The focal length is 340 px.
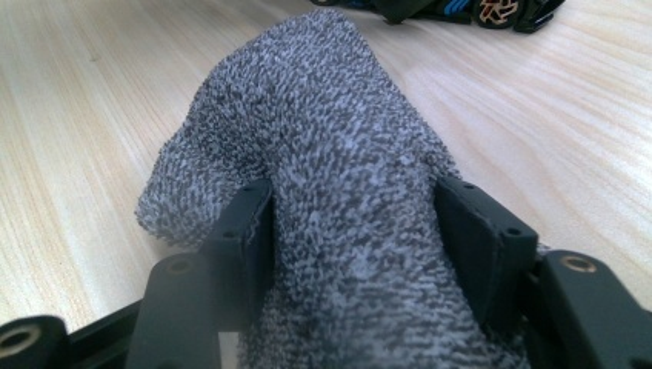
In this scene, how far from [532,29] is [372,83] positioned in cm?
12.0

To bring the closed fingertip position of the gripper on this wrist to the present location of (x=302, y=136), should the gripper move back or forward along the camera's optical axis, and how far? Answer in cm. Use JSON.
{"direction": "back", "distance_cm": 2.7}

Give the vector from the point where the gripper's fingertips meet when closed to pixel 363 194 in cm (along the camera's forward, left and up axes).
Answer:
(-3.9, 0.1, 0.4)

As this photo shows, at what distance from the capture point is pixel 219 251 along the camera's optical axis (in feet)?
0.21

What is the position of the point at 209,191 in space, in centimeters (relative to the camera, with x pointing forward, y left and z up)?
(9.3, 3.2, -0.2)

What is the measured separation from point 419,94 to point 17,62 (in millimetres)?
214

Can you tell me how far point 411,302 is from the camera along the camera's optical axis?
61mm

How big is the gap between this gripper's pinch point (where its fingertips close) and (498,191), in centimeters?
5.5

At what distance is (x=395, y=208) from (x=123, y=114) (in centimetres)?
14.3

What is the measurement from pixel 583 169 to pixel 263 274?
0.12m

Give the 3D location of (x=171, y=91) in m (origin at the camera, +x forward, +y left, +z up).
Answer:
(0.161, 0.074, 0.045)

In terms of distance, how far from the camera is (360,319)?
6.1 centimetres

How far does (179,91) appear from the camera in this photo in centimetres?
16.0

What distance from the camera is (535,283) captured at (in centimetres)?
6.4

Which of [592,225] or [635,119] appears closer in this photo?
[592,225]

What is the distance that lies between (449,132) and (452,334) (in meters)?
0.10

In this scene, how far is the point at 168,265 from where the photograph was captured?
6.4cm

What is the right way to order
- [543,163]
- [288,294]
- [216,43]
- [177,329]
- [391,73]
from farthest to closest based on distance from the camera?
1. [216,43]
2. [391,73]
3. [543,163]
4. [288,294]
5. [177,329]

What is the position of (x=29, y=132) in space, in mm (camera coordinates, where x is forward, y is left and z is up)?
(153, 136, 24)

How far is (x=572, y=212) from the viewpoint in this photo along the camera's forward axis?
0.379 ft

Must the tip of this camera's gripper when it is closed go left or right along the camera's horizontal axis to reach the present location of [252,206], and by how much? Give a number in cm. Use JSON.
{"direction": "left", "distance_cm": 2.6}

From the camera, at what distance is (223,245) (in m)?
0.06

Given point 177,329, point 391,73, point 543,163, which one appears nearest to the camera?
point 177,329

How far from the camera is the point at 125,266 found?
0.382ft

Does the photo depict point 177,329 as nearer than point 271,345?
Yes

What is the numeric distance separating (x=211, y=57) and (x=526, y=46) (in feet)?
0.51

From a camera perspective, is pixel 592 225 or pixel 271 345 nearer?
pixel 271 345
